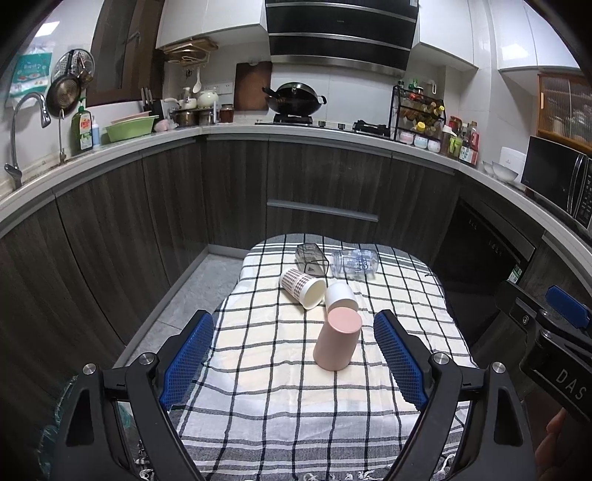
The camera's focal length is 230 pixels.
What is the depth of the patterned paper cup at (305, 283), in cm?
50.9
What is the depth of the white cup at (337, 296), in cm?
48.3
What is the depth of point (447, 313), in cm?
49.4
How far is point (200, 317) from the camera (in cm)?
9.6
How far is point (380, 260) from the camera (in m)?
0.69
